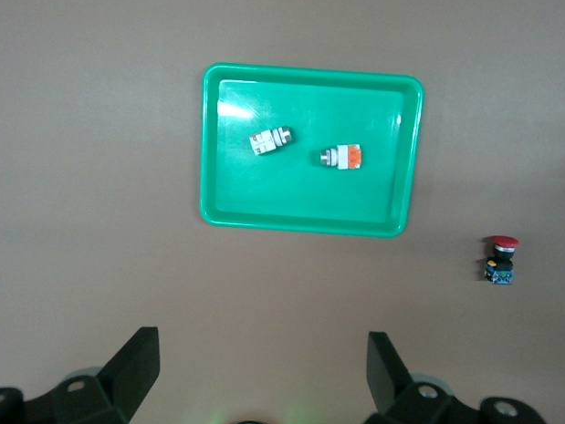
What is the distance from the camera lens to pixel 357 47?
21.48 inches

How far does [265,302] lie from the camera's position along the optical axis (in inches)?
24.90

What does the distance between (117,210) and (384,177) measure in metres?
0.45

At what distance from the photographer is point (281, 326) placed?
2.105ft

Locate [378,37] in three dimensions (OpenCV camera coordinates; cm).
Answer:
(14.7, -26.7, 54.2)

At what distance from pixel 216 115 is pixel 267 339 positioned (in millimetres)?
405

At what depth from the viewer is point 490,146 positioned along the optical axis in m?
0.57

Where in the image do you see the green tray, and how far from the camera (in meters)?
[311,201], 0.593 meters

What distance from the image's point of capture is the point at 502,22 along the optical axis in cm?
53.4

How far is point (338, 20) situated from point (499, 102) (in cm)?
28.6

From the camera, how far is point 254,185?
1.937ft

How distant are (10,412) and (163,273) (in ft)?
1.81

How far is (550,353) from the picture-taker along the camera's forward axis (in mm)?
644

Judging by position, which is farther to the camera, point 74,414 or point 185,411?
point 185,411

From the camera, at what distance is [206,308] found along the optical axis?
2.091 feet

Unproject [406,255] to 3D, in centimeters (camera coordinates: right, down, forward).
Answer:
(21.6, 7.6, 61.1)

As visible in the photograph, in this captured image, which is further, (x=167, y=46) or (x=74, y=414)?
(x=167, y=46)

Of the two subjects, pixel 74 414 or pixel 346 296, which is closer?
pixel 74 414
